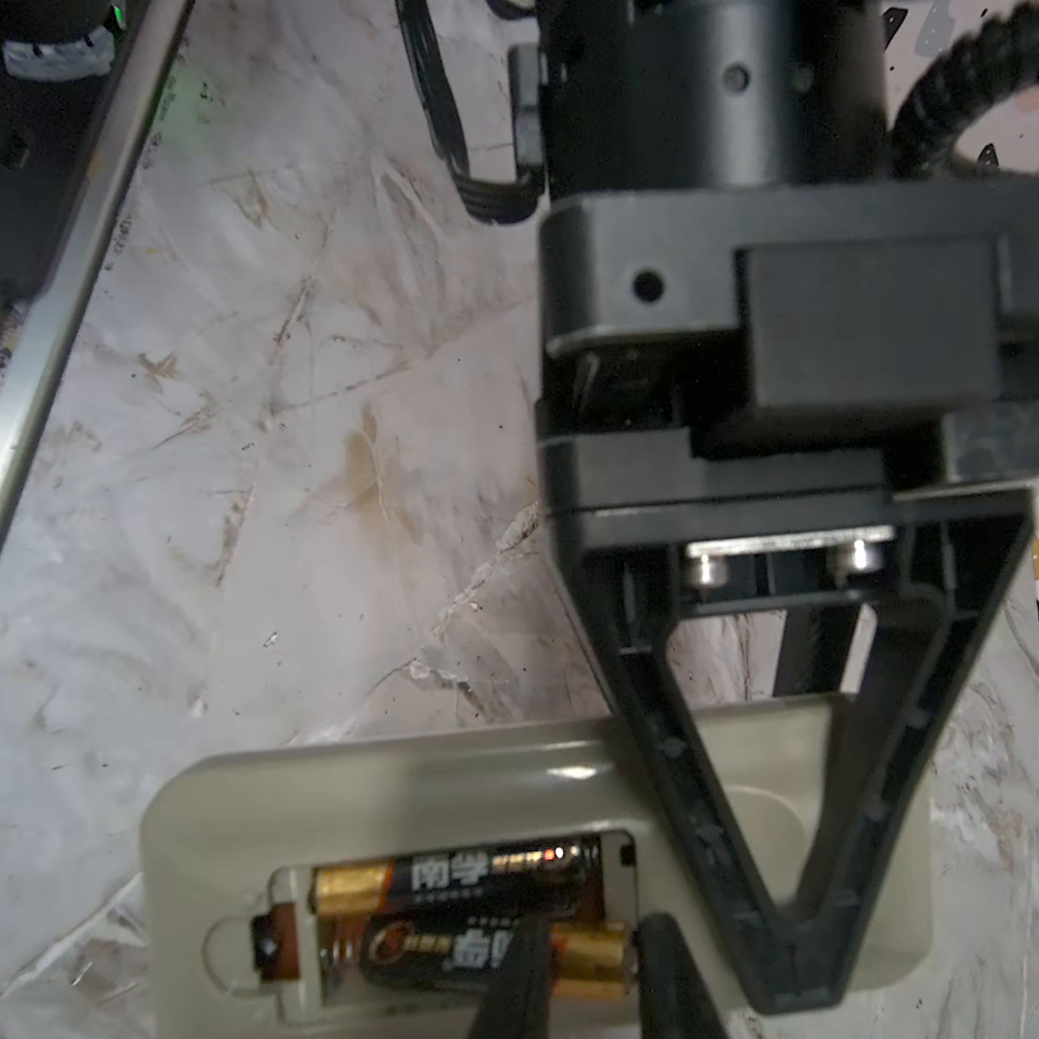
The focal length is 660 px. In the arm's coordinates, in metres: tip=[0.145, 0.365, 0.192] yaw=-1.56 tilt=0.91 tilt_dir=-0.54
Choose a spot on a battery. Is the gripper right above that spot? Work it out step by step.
Battery: pixel (519, 877)
Where the gripper would land: (563, 942)
Offset right in the image ≈ -0.005 m
Offset up in the image ≈ 0.009 m
Image right, in the arm's axes = (cos(yaw), sin(yaw)) = (cos(-1.56), sin(-1.56)) = (0.011, -1.000)
Image up, in the arm's axes = (-sin(yaw), cos(yaw)) = (1.000, 0.011)
Move = offset right × image right + offset up × image up = -0.005 × (0.011, -1.000) + 0.009 × (1.000, 0.011) = (0.009, 0.005) m
New position = tip + move = (0.145, 0.365) + (0.009, 0.005) = (0.154, 0.370) m
Length of the move = √(0.009² + 0.005²) = 0.010 m
Lined up (within 0.02 m)? 0.010 < 0.02, so yes
